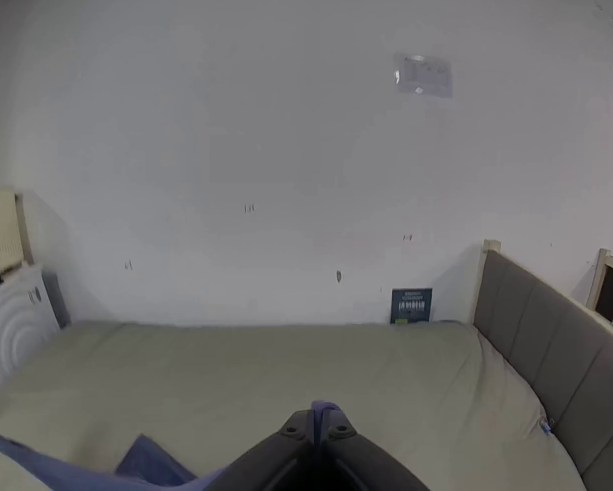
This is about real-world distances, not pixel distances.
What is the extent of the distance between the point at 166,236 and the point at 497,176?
1.408m

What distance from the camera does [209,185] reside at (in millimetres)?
1086

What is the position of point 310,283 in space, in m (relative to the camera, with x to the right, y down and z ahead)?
(0.016, 0.153, 1.143)

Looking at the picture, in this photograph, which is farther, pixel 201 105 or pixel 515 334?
pixel 201 105

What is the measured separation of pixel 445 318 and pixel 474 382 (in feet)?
1.643

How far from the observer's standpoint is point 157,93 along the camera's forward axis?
3.313 feet

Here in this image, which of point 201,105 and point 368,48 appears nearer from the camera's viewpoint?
point 368,48

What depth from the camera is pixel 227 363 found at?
0.867m

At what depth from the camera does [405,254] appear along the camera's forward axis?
1083mm

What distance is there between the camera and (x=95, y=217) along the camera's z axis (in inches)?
45.74

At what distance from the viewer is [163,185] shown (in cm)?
110.0

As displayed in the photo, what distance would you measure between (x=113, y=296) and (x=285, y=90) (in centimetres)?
126.3

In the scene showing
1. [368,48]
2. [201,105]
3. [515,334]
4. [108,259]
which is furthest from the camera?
[108,259]

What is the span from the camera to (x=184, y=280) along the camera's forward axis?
118.9 cm

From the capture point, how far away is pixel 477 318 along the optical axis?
959mm

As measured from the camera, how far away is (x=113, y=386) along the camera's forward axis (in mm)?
726

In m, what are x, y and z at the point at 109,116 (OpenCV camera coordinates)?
(-0.904, -0.635, 1.044)

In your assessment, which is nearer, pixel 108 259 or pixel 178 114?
pixel 178 114

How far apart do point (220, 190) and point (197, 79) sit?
480 millimetres

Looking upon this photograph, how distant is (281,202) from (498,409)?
3.254 feet

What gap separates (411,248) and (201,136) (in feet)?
3.091

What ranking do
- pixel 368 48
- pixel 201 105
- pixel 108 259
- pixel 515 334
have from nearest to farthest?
pixel 515 334
pixel 368 48
pixel 201 105
pixel 108 259

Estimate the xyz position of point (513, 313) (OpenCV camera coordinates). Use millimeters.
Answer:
(661, 191, 726)
